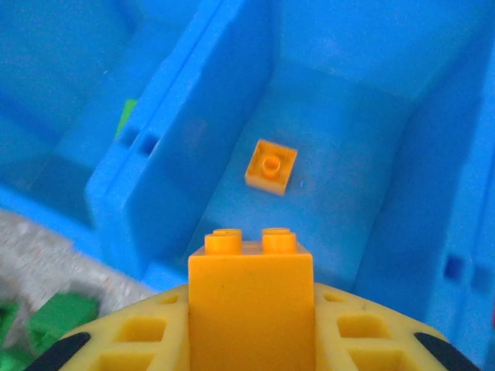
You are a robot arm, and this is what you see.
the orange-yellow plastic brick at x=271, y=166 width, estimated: 0.031 m
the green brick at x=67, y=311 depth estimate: 0.211 m
